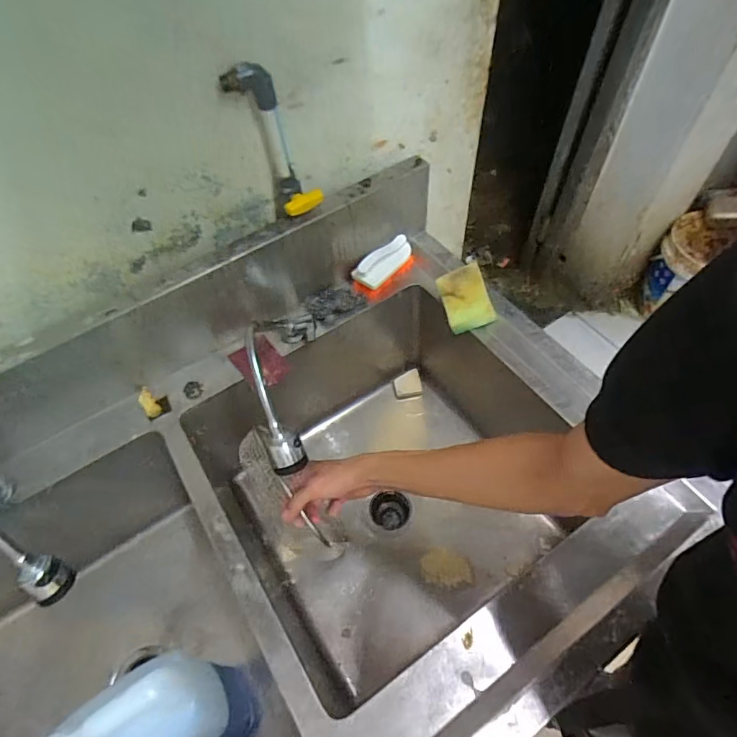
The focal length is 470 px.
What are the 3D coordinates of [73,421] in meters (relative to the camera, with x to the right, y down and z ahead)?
(-0.482, 0.086, 0.772)

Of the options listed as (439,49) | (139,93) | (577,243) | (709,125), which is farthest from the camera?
(577,243)

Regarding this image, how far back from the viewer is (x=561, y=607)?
0.59m

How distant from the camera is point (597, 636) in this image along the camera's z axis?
0.55m

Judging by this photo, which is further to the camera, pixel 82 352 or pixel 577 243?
pixel 577 243

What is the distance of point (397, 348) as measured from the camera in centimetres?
108.0

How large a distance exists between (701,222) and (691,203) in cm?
7.6

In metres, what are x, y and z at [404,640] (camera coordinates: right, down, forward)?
(0.067, 0.499, 0.866)

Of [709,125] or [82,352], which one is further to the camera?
[709,125]

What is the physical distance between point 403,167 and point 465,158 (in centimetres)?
21.2

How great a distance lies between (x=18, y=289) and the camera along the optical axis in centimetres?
69.5

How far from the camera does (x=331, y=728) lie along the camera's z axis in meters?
0.54

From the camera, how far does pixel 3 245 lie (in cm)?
64.7

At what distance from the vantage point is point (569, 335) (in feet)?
6.32

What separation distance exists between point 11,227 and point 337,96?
1.657 feet

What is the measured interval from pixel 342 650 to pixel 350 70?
96.6cm

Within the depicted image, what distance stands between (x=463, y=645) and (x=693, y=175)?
5.413 feet

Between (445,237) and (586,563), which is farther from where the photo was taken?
(445,237)

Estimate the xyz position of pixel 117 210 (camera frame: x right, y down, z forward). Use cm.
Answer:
(-36.9, -23.3, 69.7)

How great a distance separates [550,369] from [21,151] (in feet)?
2.60

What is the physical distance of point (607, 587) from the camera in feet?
1.94

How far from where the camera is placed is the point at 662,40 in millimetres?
1222

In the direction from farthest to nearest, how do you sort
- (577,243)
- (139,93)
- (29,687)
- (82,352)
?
(577,243), (29,687), (82,352), (139,93)
